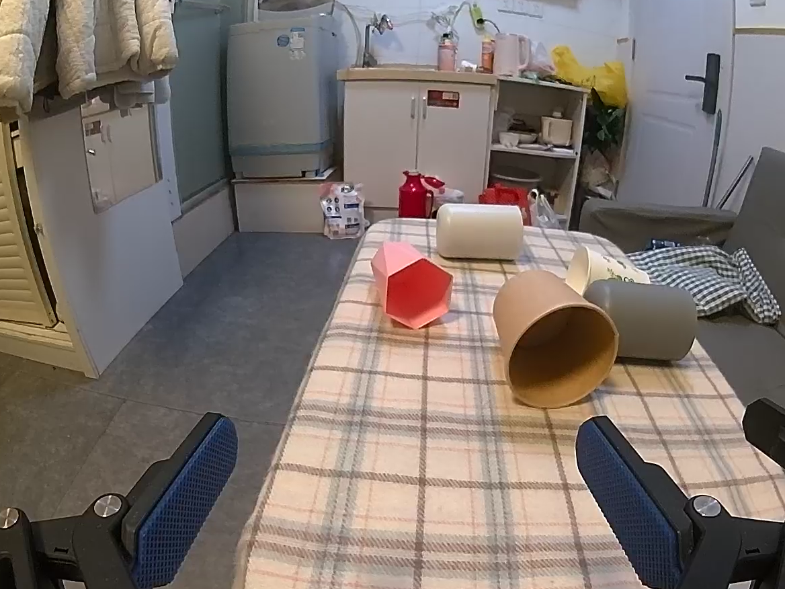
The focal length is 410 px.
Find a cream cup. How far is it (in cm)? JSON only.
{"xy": [480, 232], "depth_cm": 49.4}
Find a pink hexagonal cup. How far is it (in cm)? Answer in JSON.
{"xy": [413, 285], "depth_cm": 37.1}
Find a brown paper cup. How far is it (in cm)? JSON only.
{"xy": [555, 337], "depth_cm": 35.7}
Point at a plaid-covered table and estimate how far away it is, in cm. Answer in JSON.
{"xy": [421, 478], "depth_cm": 24.1}
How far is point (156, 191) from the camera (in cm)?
126.0
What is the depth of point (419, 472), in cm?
24.5
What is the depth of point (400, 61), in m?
2.03
